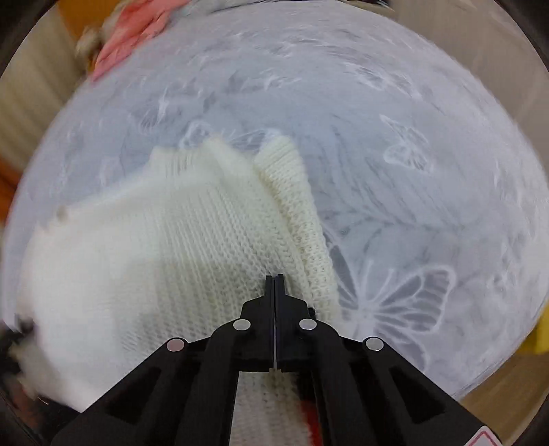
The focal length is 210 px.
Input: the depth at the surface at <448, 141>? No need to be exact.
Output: ~173 millimeters.
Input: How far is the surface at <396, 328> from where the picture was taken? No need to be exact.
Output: ~118 millimeters.
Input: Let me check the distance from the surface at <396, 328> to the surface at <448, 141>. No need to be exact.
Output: ~220 millimeters.
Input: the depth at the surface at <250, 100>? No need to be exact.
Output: ~226 millimeters.
